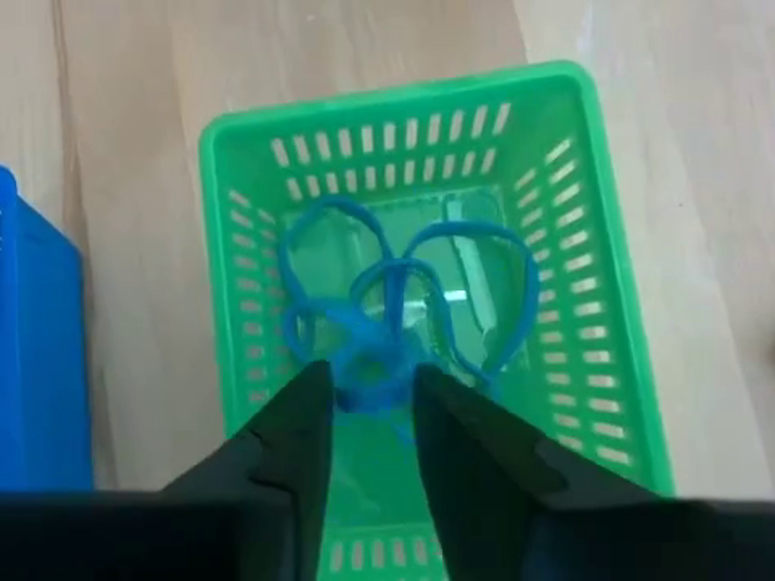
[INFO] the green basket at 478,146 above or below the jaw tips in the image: Above.
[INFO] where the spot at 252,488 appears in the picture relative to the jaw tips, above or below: Below.
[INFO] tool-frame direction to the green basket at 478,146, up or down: Up.
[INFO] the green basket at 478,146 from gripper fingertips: 101 mm.
